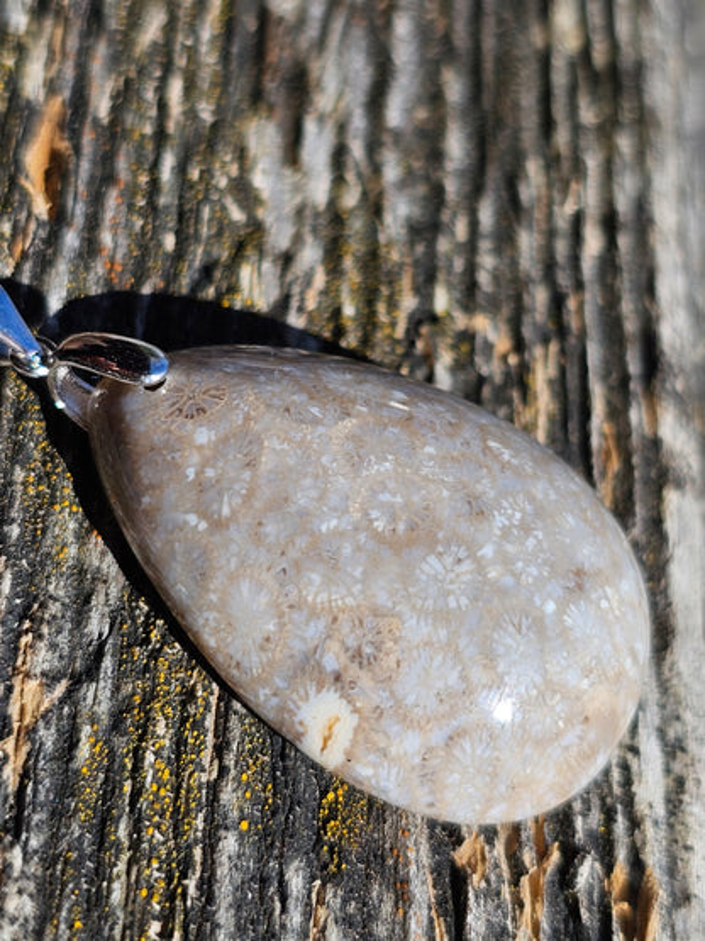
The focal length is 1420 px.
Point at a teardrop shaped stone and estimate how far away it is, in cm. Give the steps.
Pixel: (385, 572)
Endpoints: (105, 384), (614, 740)
Size in pixels = sqrt((614 - 105)^2 + (740 - 384)^2) = 621 px
True size: about 3.9 cm
Depth = focal length * true size / size in pixels = 1420 * 3.9 / 621 = 8.9 cm
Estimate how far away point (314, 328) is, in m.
0.111
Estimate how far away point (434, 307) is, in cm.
11.7
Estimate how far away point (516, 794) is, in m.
0.089
